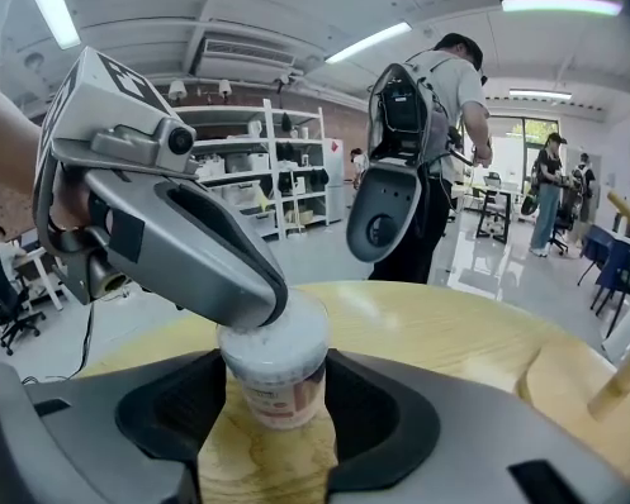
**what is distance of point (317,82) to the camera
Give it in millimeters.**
about 3072 mm

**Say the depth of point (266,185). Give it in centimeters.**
about 262.1 cm

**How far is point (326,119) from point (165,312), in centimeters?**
about 417.9 cm

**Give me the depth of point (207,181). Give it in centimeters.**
about 201.4 cm

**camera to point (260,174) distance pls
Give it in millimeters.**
about 2396 mm

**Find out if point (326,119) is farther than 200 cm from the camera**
yep

